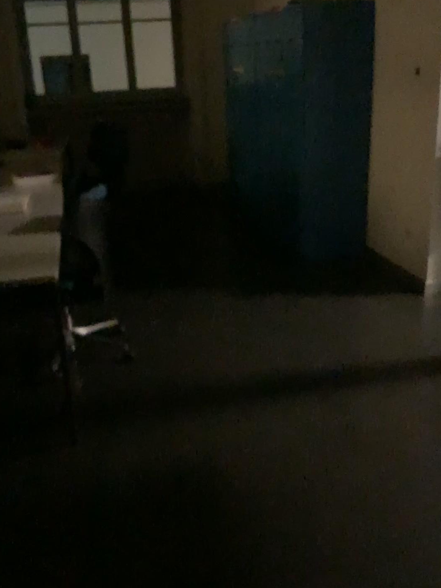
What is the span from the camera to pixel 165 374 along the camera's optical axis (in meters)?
3.33

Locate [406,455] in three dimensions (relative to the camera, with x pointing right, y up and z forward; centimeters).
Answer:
(71, -62, 256)

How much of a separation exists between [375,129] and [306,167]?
0.55m

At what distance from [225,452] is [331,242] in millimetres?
2640

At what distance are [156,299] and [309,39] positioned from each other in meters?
2.11

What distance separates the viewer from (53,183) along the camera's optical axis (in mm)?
4061

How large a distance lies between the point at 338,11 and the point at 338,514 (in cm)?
348

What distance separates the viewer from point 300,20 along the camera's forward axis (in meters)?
4.80

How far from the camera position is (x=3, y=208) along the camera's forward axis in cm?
369

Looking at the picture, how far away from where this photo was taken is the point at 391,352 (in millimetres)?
3423

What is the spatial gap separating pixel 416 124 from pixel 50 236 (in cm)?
234

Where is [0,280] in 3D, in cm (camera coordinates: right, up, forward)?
(-84, 5, 257)

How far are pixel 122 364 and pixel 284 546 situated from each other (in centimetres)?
157

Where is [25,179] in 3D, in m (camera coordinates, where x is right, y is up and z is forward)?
(-1.22, 0.71, 4.20)

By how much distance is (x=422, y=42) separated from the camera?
392 cm

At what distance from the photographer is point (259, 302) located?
4.23 m

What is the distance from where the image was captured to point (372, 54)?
451cm

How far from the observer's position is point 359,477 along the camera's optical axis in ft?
8.04
